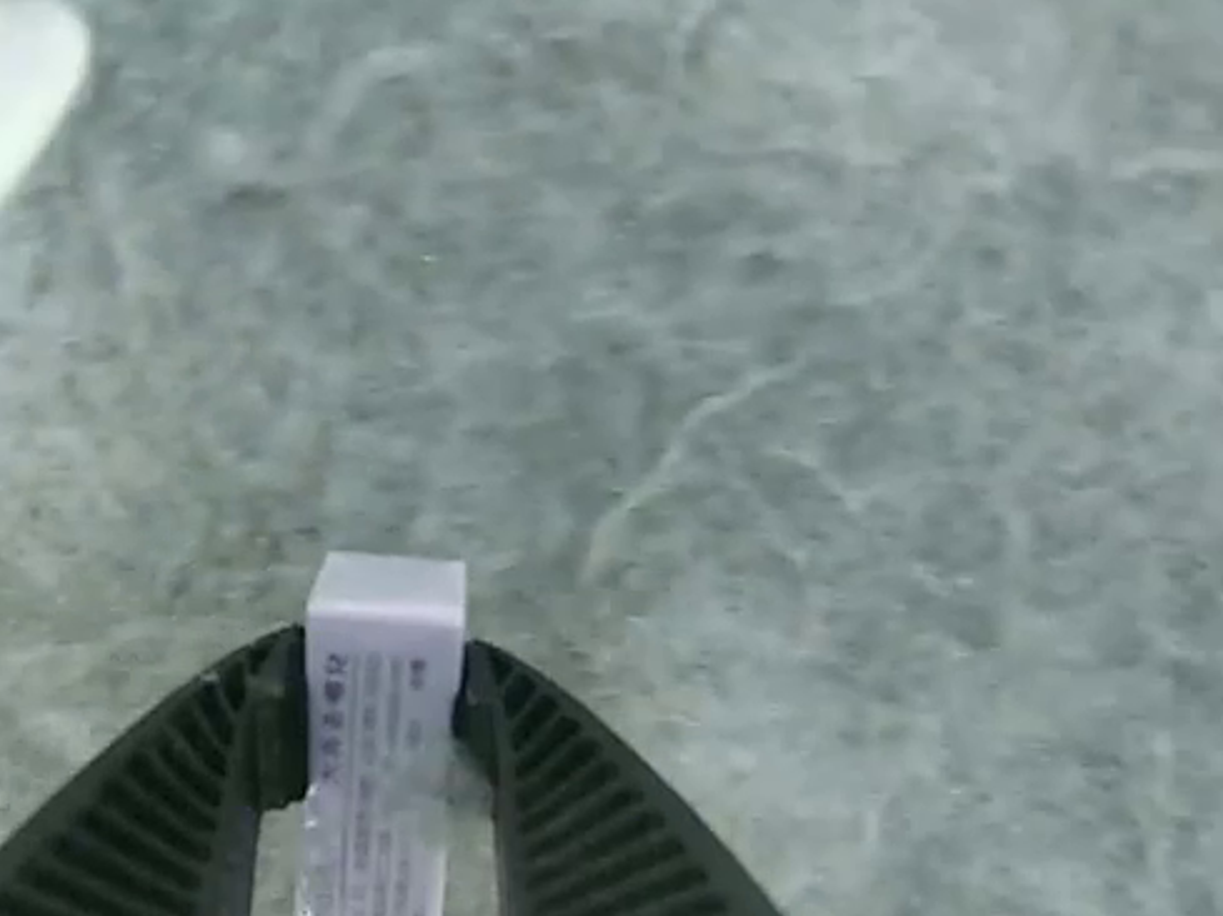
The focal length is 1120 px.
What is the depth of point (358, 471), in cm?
17.4
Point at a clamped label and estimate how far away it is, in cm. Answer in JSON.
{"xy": [376, 744], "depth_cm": 12.8}
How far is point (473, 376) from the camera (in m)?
0.172
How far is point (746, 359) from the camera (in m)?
0.171
